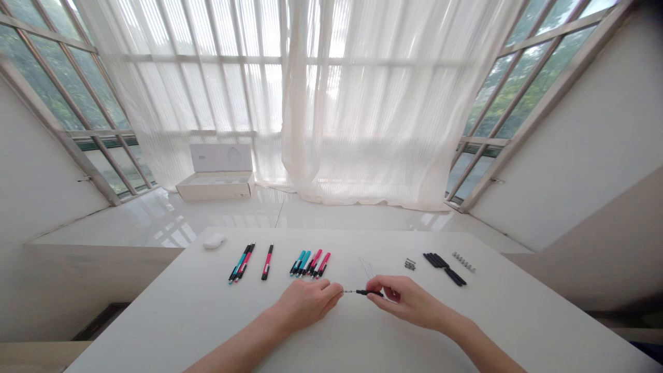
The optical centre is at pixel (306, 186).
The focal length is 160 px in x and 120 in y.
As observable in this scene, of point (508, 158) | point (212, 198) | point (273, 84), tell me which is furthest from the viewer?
point (212, 198)

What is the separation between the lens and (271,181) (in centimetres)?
108.7

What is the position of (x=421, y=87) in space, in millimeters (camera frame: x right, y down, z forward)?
(538, -616, 758)

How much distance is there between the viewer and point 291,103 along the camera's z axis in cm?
76.0

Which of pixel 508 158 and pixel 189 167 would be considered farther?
pixel 189 167

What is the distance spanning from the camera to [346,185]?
3.168ft

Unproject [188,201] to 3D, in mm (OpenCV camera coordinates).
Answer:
(-665, 120, 914)

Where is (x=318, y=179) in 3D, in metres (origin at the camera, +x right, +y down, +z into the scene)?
(0.076, -0.056, 1.025)

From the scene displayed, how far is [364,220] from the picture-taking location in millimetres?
1188

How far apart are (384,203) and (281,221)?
2.815 feet

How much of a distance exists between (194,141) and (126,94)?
1.129 feet

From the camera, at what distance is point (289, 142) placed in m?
0.849

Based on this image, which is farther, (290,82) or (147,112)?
(147,112)

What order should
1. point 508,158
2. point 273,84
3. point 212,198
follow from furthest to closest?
point 212,198 → point 273,84 → point 508,158

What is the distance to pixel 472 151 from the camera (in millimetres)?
780

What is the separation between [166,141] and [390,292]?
1298mm

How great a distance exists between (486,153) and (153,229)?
191.6 centimetres

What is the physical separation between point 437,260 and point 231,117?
3.843 ft

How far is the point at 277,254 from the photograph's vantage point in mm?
445

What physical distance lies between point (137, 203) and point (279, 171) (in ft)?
2.737

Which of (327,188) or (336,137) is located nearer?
(336,137)

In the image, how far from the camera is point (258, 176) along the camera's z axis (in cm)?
110.3

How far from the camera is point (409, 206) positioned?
89.0 centimetres
